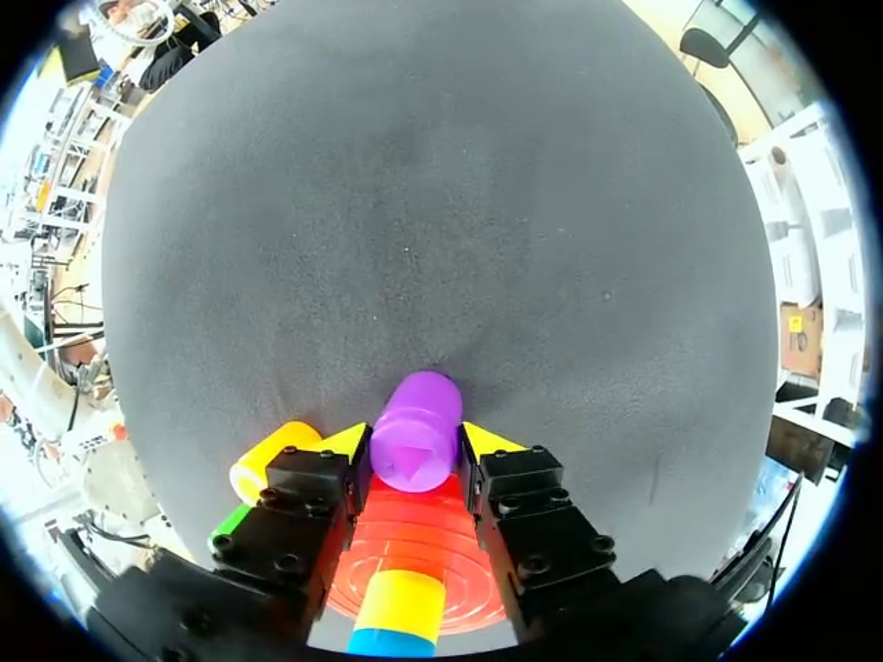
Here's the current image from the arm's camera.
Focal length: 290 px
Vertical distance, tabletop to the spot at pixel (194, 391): 0.0cm
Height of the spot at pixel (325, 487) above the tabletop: 7.6cm
